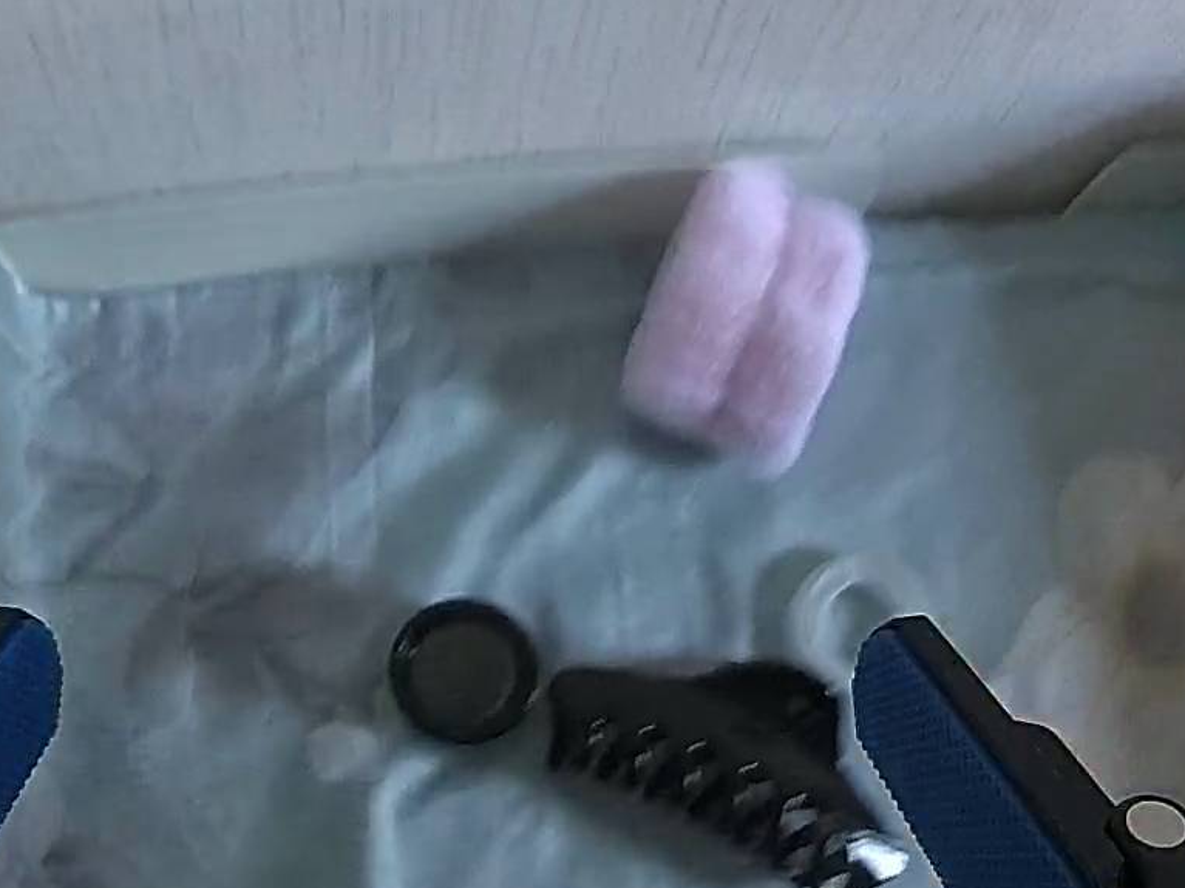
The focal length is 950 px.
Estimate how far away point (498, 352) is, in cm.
27.5
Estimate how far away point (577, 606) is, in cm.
24.7
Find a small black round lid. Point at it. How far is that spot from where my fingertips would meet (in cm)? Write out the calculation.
Where the fingertips would meet: at (452, 648), depth: about 13.1 cm
Small black round lid: at (461, 672), depth: about 23.0 cm
Ahead = object depth - fingertip depth = 23.0 - 13.1 = 9.9 cm
Right of the fingertips: about 0.2 cm
Down from the fingertips: about 3.3 cm
Total distance = sqrt(ahead^2 + right^2 + down^2) = sqrt(9.9^2 + 0.2^2 + 3.3^2) = 10.4 cm
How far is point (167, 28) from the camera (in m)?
0.189
